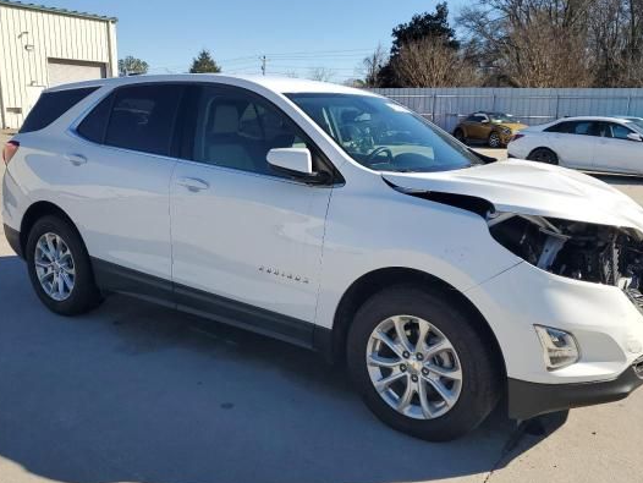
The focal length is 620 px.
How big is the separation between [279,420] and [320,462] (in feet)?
1.52

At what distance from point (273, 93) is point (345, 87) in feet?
2.71

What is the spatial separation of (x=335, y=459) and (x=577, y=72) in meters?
34.3

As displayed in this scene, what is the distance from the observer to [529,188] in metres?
3.18

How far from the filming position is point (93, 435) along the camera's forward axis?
10.6 ft

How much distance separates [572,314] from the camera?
272 cm

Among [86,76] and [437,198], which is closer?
[437,198]

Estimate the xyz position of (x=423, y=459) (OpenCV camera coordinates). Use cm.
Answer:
(51, 108, 305)

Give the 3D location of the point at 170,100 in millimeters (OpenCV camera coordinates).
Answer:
(-1024, -953, 4241)

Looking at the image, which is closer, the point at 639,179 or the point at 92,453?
the point at 92,453

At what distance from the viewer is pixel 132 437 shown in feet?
10.6

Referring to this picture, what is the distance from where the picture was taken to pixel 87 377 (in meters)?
3.89

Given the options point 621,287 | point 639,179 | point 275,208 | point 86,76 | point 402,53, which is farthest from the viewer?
point 402,53

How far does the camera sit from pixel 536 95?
91.1 ft

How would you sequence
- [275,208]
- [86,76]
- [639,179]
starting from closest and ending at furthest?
[275,208] → [639,179] → [86,76]

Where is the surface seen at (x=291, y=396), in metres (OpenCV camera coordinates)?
(-0.18, 0.93, 3.68)

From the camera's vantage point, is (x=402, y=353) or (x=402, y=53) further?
(x=402, y=53)

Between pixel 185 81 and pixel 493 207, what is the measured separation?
234cm

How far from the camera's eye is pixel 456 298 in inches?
118

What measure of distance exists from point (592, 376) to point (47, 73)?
33.6 m

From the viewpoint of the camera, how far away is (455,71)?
3860 cm

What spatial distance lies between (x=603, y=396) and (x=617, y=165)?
13475 mm

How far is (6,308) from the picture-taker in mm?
5108
